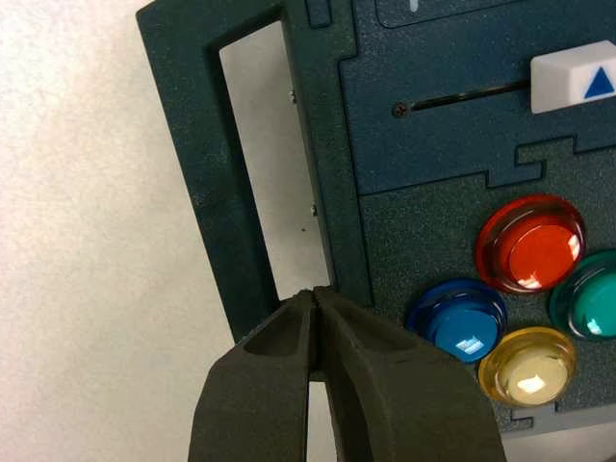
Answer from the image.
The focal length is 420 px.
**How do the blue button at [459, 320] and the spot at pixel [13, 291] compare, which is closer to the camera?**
the blue button at [459, 320]

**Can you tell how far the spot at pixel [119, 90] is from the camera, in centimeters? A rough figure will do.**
18 cm

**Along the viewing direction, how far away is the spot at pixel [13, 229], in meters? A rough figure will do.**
0.20 m

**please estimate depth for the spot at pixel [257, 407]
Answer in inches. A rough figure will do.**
3 in

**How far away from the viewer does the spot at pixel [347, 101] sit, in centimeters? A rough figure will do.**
11 cm

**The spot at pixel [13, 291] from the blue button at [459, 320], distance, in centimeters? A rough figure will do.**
22 cm

